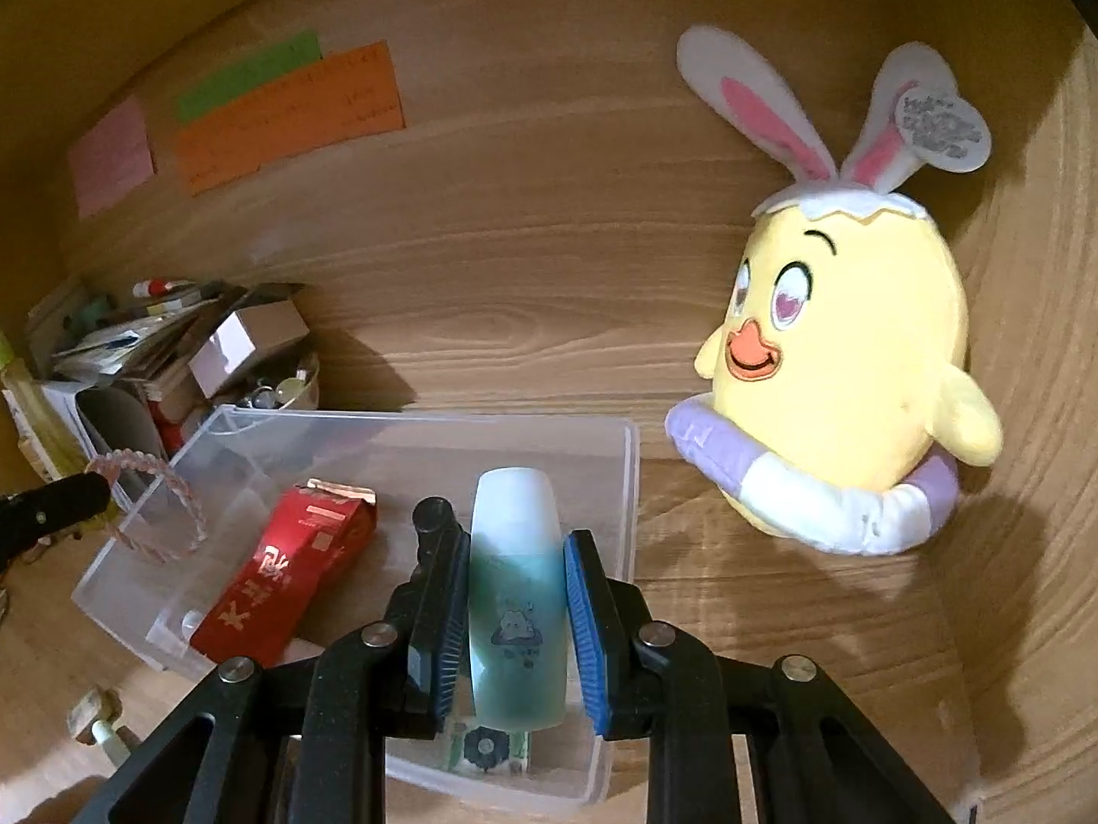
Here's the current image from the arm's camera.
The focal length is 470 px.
(1) What's the camera depth reading for the white cap at 513,507?
a) 253 mm
b) 119 mm
Solution: b)
(2) What's the camera depth reading for the mint-green bottle?
a) 25 mm
b) 52 mm
c) 107 mm
Solution: c)
(3) What's the camera depth reading for the red packet?
a) 243 mm
b) 425 mm
c) 139 mm
Solution: a)
(4) What's the camera depth reading for the yellow bunny-eared plush at 847,383?
a) 148 mm
b) 281 mm
Solution: a)
(5) From this photo, how wide is the white cap at 513,507?
a) 37 mm
b) 22 mm
Solution: b)
